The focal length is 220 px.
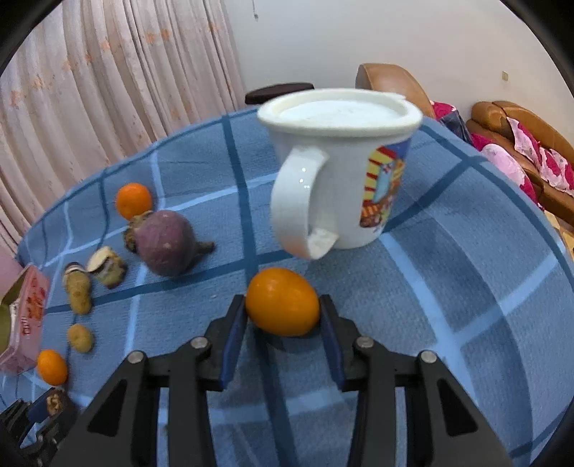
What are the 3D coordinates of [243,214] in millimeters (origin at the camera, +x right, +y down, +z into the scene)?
(-34, -29, 203)

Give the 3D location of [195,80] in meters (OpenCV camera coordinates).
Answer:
(-0.719, -1.406, 1.369)

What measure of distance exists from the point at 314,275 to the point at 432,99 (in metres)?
2.43

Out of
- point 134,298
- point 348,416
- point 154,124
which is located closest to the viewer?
point 348,416

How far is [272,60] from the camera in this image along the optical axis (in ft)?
5.51

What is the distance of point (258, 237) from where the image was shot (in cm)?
18.1

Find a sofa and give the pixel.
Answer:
(520, 144)

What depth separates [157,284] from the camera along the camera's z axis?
0.539 feet

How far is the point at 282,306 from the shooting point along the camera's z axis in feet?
0.34

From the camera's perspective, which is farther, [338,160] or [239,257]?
[239,257]

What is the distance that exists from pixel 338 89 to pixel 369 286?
150 millimetres

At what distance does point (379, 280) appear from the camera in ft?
0.45

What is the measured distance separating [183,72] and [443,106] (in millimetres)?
2062

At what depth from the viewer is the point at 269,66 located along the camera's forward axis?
5.694 ft

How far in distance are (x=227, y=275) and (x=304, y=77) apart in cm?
240.6

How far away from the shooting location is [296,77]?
178.8 centimetres

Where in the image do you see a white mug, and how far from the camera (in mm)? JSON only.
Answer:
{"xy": [341, 172], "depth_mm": 102}

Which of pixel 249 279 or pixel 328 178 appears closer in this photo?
pixel 328 178

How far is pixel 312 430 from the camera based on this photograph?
0.08m

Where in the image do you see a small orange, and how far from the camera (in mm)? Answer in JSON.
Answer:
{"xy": [282, 301], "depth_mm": 103}
